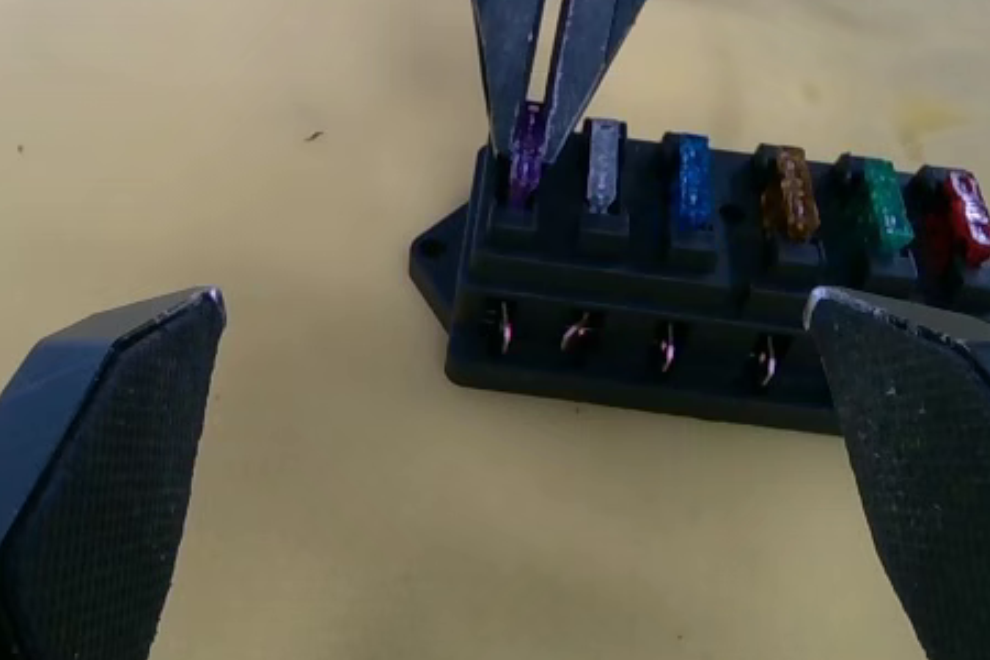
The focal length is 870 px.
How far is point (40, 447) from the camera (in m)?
0.06
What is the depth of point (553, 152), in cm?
14.7
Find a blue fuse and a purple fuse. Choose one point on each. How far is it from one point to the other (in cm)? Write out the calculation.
Blue fuse: pixel (689, 199), depth ≈ 15.1 cm
Purple fuse: pixel (529, 139), depth ≈ 14.8 cm
Difference in the image plane ≈ 3.0 cm
Depth difference = 15.1 - 14.8 = 0.3 cm
Distance = sqrt(difference in the image plane^2 + depth difference^2) = sqrt(3.0^2 + 0.3^2) = 3.0 cm
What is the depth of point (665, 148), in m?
0.16
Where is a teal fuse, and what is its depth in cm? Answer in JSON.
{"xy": [885, 216], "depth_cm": 15.0}
